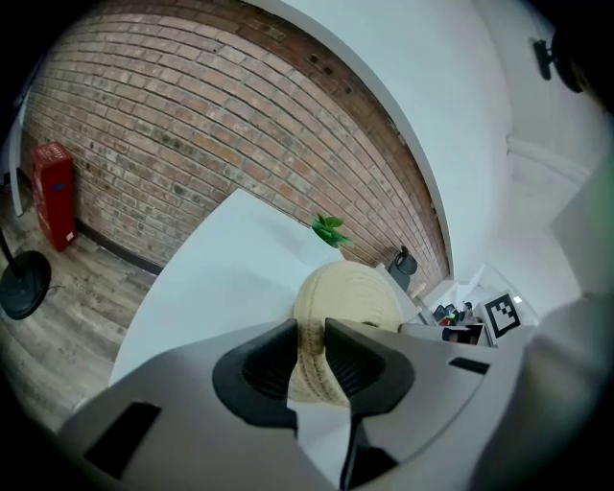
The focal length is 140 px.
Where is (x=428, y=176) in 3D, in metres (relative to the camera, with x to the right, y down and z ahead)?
(0.709, -0.420, 0.665)

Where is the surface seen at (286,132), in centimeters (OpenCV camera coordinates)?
(-9.1, -47.1, 49.9)

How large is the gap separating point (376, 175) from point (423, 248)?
1.025 meters

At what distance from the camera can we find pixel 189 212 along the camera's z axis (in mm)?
566

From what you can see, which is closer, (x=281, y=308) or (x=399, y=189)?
(x=281, y=308)

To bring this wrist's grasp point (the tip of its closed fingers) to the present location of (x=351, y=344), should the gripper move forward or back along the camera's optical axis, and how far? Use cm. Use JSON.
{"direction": "back", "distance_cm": 3.8}

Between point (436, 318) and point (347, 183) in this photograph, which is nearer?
point (347, 183)

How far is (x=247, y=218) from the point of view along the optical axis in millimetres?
431

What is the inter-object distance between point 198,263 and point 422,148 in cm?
94.6

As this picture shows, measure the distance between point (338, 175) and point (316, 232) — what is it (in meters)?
0.415

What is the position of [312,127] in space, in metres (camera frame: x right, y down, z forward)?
(0.015, -0.508, 0.506)

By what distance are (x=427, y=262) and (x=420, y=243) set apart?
476 mm

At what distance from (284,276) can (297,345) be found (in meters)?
0.238

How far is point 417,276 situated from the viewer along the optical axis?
1.543 metres

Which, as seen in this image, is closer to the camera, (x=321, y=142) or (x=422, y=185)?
(x=321, y=142)

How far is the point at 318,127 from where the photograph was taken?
0.511 metres

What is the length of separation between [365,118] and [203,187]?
0.796m

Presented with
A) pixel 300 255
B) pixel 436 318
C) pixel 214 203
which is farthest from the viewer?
pixel 436 318

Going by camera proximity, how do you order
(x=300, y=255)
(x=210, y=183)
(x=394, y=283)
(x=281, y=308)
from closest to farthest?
(x=281, y=308) → (x=300, y=255) → (x=210, y=183) → (x=394, y=283)

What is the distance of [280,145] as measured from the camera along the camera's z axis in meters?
0.523

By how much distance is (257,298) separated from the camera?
0.238 metres

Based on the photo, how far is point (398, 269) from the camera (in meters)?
0.953

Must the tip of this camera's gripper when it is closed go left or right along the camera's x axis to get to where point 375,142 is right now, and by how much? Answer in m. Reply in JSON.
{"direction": "right", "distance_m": 0.325}

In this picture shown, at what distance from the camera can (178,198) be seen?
515mm

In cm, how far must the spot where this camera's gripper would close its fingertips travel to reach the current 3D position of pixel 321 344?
2.5

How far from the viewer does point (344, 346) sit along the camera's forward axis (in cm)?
7.8

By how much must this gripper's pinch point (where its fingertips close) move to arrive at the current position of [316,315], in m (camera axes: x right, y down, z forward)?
(-0.002, 0.001, 0.000)
